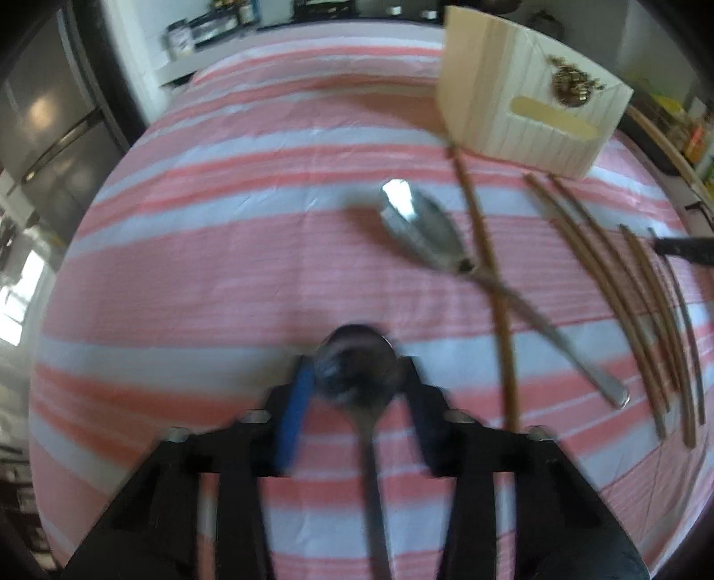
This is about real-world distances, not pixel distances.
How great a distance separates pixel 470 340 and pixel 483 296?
2.7 centimetres

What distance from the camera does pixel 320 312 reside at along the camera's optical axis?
137 millimetres

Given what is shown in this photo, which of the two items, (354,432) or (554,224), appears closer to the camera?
(354,432)

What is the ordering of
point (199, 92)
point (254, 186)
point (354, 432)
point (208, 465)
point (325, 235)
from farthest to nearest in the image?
point (199, 92) → point (254, 186) → point (325, 235) → point (354, 432) → point (208, 465)

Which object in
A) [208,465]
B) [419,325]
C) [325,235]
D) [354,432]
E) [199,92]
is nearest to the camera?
[208,465]

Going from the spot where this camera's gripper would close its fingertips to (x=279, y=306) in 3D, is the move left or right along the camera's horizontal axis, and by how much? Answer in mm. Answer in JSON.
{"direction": "left", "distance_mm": 39}

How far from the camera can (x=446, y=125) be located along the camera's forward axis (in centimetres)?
21.3

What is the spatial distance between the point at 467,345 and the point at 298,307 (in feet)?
0.286

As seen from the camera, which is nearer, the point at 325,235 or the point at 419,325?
the point at 419,325

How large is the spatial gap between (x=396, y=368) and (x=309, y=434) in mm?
50

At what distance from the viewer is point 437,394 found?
0.089m

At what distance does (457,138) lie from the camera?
0.199 meters

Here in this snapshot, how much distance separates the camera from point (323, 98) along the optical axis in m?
0.246

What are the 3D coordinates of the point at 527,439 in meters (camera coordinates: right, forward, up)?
(0.053, 0.063, -0.044)

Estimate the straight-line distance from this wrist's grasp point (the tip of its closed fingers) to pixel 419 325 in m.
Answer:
0.038

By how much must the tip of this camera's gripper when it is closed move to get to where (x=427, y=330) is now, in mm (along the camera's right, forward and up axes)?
(36, 1, 18)

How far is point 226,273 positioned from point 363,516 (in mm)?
147

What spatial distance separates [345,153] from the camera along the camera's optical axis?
194mm

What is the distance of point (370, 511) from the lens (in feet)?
0.307

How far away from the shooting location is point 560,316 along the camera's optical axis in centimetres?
13.1

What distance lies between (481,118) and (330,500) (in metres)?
0.262

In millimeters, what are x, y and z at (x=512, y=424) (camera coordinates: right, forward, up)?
(77, 108, -63)

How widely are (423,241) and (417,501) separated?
0.130 meters

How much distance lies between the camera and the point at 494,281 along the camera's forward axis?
14.1cm

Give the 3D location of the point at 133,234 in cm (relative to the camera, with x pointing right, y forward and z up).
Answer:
(-18.2, 16.9, 5.0)

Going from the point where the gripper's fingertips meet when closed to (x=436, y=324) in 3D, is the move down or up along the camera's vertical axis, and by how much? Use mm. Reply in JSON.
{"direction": "up", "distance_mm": 20}

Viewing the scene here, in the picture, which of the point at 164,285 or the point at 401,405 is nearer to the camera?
the point at 401,405
